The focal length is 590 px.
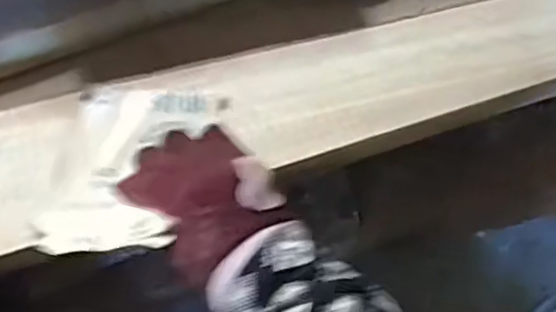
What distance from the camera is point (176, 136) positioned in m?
0.49

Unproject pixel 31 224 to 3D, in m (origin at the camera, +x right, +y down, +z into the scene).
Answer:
(-0.176, 0.049, 0.479)

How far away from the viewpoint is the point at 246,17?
59.7cm

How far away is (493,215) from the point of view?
62.4 cm

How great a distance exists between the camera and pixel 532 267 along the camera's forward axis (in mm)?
911

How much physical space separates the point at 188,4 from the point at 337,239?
27.0 centimetres

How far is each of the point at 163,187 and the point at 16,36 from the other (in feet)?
0.79

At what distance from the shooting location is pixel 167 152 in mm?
481

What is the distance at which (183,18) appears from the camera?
1.965ft

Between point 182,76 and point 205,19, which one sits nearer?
point 182,76

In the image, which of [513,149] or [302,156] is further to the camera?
[513,149]

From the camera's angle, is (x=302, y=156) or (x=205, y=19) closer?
(x=302, y=156)

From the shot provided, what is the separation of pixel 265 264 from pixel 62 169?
200 millimetres

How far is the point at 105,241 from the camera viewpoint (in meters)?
0.46

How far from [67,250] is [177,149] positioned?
0.10m

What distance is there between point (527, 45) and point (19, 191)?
1.394ft

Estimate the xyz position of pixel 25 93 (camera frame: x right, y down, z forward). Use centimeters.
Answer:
(-23.3, -6.0, 61.3)

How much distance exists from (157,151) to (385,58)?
19.9 centimetres

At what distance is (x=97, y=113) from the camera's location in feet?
1.67

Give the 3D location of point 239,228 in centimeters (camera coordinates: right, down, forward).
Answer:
(-2.3, 4.7, 40.4)

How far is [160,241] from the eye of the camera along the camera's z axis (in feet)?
1.40
